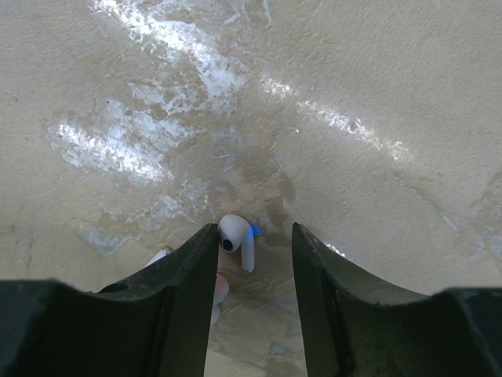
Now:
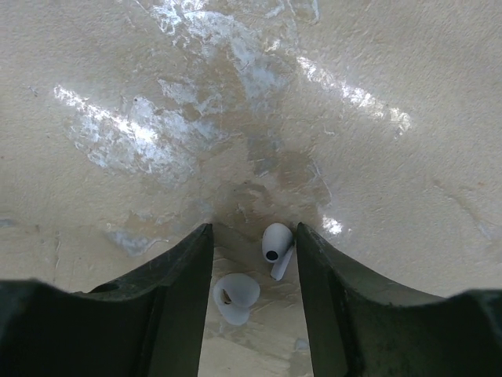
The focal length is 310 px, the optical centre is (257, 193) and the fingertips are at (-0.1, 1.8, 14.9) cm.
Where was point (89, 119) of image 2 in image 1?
[65, 121]
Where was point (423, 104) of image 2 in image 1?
[374, 98]
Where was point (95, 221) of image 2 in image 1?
[68, 221]
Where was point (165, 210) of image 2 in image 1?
[135, 208]
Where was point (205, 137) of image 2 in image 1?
[172, 135]
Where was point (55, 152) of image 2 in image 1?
[32, 153]
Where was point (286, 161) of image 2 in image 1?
[249, 156]
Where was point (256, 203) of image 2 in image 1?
[223, 199]
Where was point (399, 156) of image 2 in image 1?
[358, 149]
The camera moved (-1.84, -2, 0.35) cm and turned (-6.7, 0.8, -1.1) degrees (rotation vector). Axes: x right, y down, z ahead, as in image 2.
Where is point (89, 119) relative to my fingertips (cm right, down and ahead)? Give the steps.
Same point in image 1: (65, 121)
Lens distortion: small
With the camera's turn undone = (65, 121) rotated by (6.7, -0.8, 1.1) degrees = (54, 77)
Parallax in y = 77 - 119 = -42 px
Pixels from centre = 77 - 193 = -116 px
Depth = (focal length * move down - pixels from centre * move ahead) / parallax = (310 * (-2) - (-116) * 0.35) / (-42) = (-620 - (-40.6)) / (-42) = -579.4 / (-42) = 13.8 cm
Right of the camera = (x - centre x) * depth / focal length = (89 - 257) * 13.8 / 310 = -7.5 cm
Down from the camera = (y - centre y) * depth / focal length = (119 - 193) * 13.8 / 310 = -3.3 cm
From the fingertips = (right, down, depth) - fingertips = (-7.5, -3.3, 13.8) - (-0.1, 1.8, 14.9) = (-7.4, -5.1, -1.1) cm
Would the fingertips close on that exact spot? no
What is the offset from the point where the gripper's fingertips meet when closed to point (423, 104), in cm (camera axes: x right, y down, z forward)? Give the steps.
Same point in image 1: (374, 98)
Lens distortion: small
With the camera's turn undone = (374, 98) rotated by (6.7, -0.8, 1.1) degrees = (376, 60)
Parallax in x = 376 - 423 = -47 px
Pixels from centre = 376 - 257 = 119 px
Depth = (focal length * move right - pixels from centre * move ahead) / parallax = (310 * (-1.84) - 119 * 0.35) / (-47) = (-570.4 - 41.65) / (-47) = -612.05 / (-47) = 13.0 cm
Right of the camera ~ 7.1 cm
Down from the camera ~ -3.8 cm
From the fingertips = (right, down, depth) - fingertips = (7.1, -3.8, 13.0) - (-0.1, 1.8, 14.9) = (7.2, -5.6, -1.9) cm
Would the fingertips close on that exact spot? no
